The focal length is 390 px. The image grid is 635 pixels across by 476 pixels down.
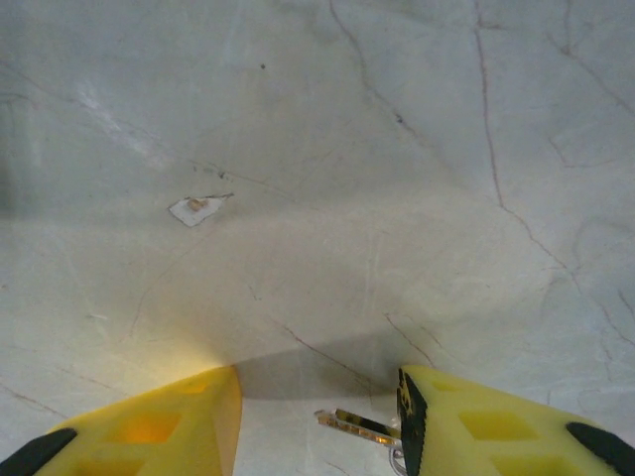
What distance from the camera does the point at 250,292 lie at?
0.078 metres

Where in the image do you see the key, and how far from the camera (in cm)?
[355, 424], 9.7 cm

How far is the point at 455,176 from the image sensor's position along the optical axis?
0.067 meters

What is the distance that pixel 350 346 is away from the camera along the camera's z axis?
8.7 cm

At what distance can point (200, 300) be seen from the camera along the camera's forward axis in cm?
7.9

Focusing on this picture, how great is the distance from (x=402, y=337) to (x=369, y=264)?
0.021 metres

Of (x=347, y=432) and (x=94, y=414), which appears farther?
(x=347, y=432)

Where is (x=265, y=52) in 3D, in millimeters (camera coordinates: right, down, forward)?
(-7, -27, 56)

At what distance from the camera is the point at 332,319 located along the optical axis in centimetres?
8.3

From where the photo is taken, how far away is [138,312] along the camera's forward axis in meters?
0.081

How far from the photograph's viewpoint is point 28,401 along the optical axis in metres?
0.094

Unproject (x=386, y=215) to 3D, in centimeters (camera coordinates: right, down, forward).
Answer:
(1.3, -0.4, 7.0)

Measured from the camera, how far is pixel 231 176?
0.066 metres

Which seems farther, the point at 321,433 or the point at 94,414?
the point at 321,433

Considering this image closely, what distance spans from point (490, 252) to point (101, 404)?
0.316 feet

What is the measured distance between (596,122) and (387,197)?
35 millimetres
